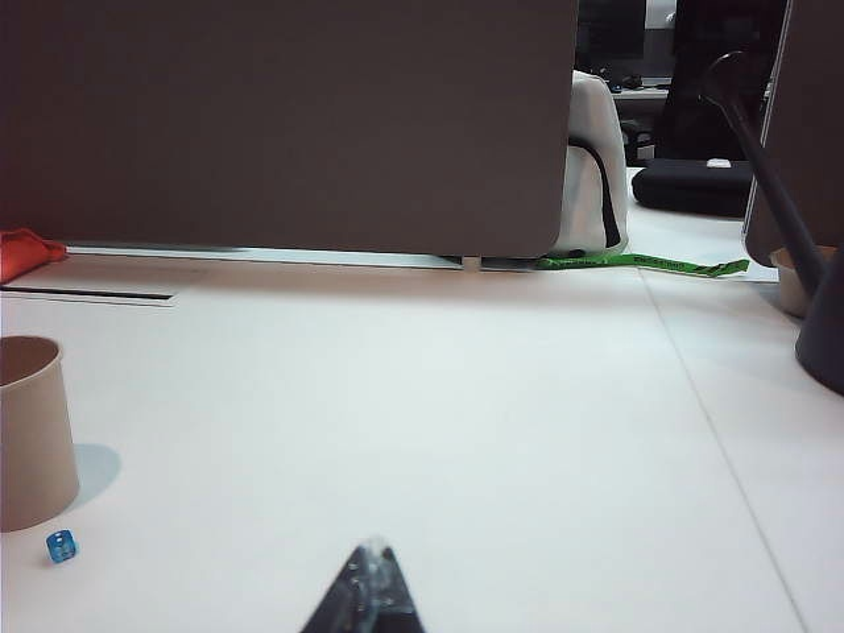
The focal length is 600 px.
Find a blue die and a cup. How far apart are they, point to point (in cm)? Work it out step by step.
Blue die: at (60, 541), depth ≈ 31.6 cm
Cup: at (40, 475), depth ≈ 33.6 cm
Offset across the image ≈ 3.7 cm
Depth offset = 33.6 − 31.6 = 2.0 cm
Total distance = √(offset across the image² + depth offset²) = √(3.7² + 2.0²) = 4.2 cm
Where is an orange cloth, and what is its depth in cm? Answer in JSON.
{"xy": [24, 251], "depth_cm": 74.0}
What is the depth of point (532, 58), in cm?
60.7
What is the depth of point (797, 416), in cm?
43.4
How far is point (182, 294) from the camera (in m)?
0.665
